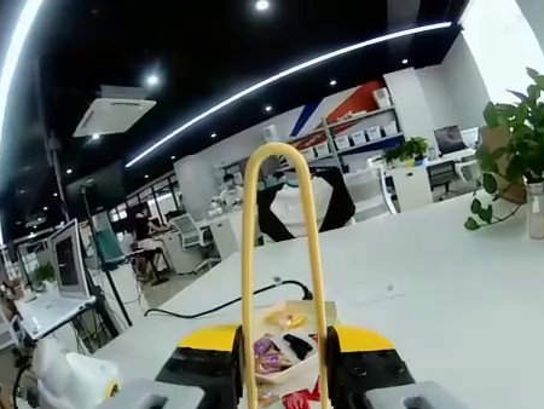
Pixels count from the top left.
the spot at pixel x=478, y=102 depth estimate: 2.85m
the spot at pixel x=248, y=254 z distance from camera: 0.09m
the spot at pixel x=463, y=154 depth (from camera): 2.14m
direct distance the spot at pixel x=456, y=55–the spot at pixel x=433, y=359: 4.83m
the spot at pixel x=433, y=359 z distance from camera: 0.22m
distance camera to the spot at pixel x=440, y=134: 2.48m
